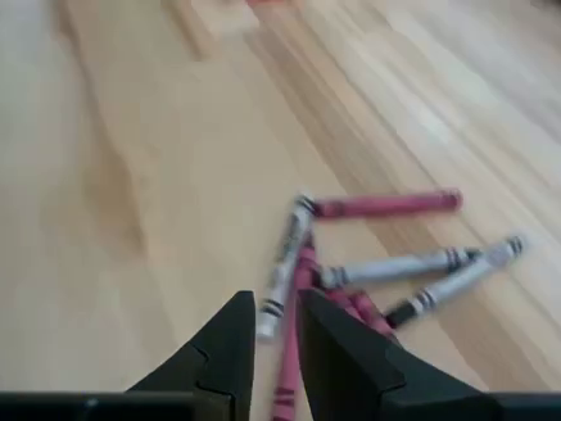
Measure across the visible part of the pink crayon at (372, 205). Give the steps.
Real size ≈ 8.0 cm
Opposite edges: (314, 210), (461, 199)
Size in pixels = sqrt((461 - 314)^2 + (210 - 199)^2) = 147 px
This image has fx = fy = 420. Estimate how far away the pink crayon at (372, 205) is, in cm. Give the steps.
Depth = focal length * real size / size in pixels = 420 * 8.0 / 147 = 22.9 cm
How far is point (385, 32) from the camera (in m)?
0.317
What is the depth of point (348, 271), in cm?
18.4
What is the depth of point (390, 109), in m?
0.268
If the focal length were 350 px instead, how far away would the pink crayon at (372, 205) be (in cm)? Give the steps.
Depth = focal length * real size / size in pixels = 350 * 8.0 / 147 = 19.0 cm
